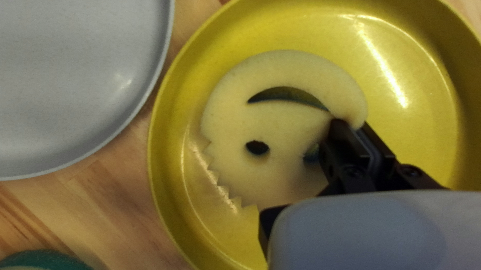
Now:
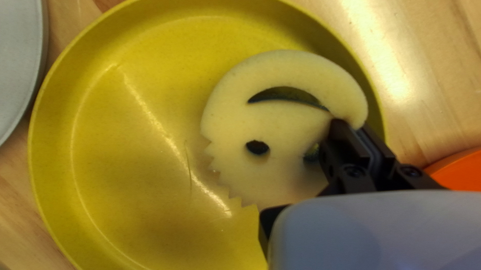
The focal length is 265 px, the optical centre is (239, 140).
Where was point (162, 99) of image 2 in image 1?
hidden
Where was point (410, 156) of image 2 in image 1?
out of view
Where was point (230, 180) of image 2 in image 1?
moved
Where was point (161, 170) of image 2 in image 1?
hidden
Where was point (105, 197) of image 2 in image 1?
[203, 187]
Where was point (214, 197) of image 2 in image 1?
hidden
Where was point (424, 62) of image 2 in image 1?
out of view
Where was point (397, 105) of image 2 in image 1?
out of view
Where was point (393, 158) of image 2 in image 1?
on the gripper
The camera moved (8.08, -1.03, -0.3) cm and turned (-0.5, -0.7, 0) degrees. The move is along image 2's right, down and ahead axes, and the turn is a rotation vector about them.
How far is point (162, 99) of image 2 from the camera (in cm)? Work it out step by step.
Same point in image 1: hidden, so can't triangulate
Depth by eye ≈ 19.4 cm
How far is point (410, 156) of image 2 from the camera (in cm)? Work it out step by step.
Same point in image 1: out of view, so can't triangulate
Depth by eye ≈ 21.7 cm
